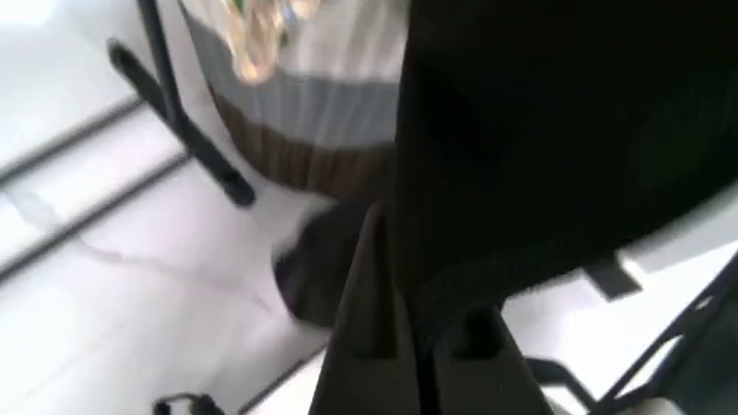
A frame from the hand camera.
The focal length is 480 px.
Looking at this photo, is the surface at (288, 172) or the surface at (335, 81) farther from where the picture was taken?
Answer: surface at (288, 172)
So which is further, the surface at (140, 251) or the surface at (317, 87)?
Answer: surface at (140, 251)
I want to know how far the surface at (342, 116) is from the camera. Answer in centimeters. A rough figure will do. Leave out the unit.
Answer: 65
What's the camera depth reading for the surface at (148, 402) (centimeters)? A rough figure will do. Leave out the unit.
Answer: 67
